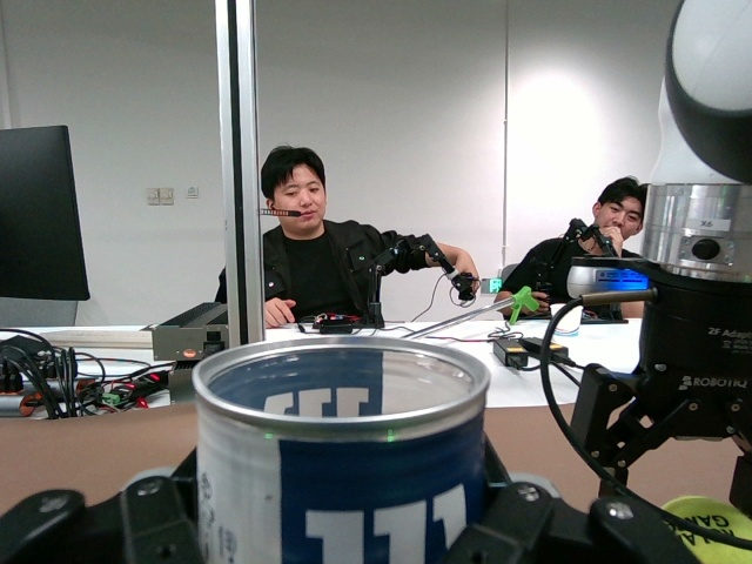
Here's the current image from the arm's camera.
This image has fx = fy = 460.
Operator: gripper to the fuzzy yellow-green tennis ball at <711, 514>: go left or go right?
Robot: My answer: right.
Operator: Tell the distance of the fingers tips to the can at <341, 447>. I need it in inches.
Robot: About 3.1 inches from the can at <341, 447>.
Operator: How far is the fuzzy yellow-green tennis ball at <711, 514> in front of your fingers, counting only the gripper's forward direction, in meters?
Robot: Around 0.109 meters to go.
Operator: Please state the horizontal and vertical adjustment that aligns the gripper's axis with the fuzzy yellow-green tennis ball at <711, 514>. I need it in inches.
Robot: Shift 8.5 inches right and 3.5 inches down.
